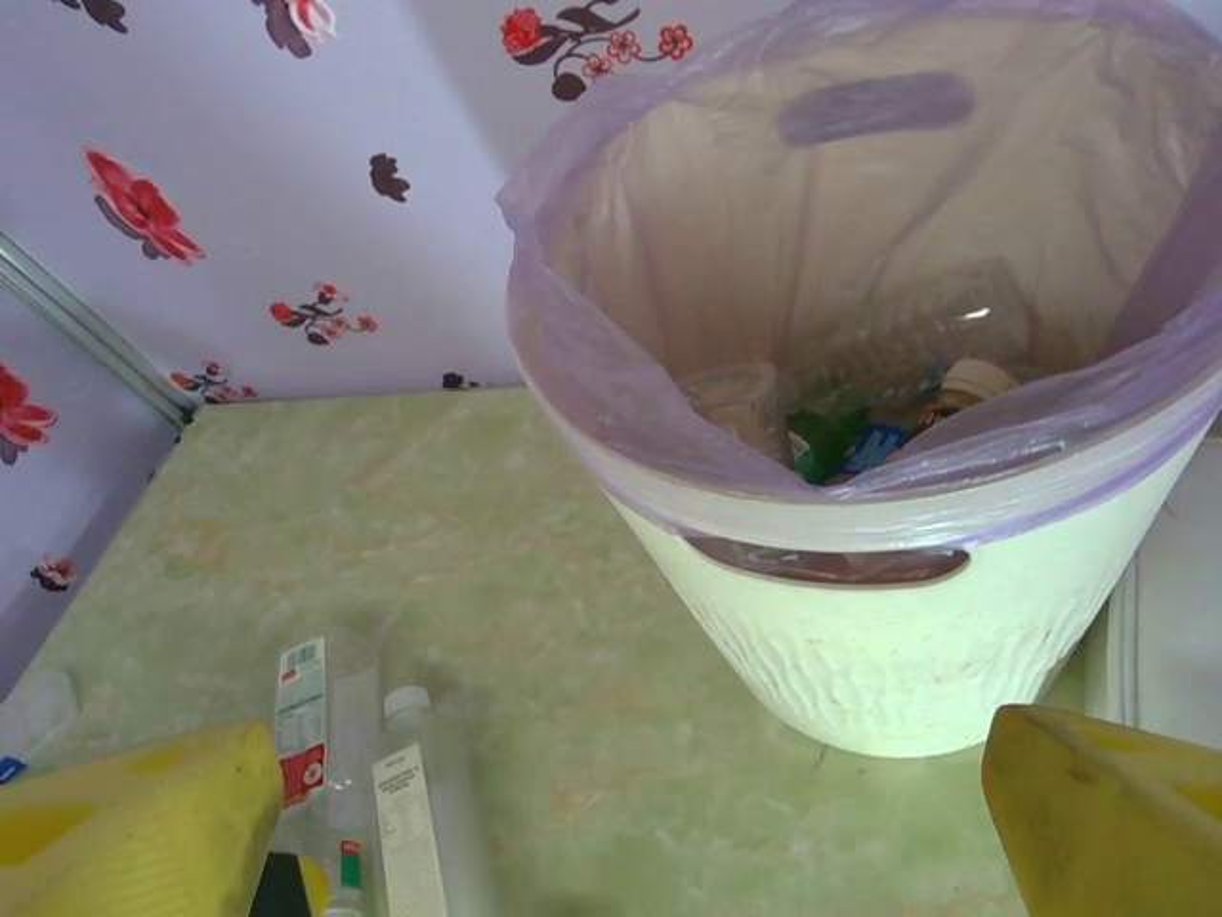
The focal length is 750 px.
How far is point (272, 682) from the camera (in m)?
0.599
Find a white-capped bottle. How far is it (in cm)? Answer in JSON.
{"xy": [430, 841], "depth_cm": 42.1}
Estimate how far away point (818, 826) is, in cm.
41.5
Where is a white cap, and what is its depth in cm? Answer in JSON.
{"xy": [405, 698], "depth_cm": 50.3}
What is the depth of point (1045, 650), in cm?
30.9
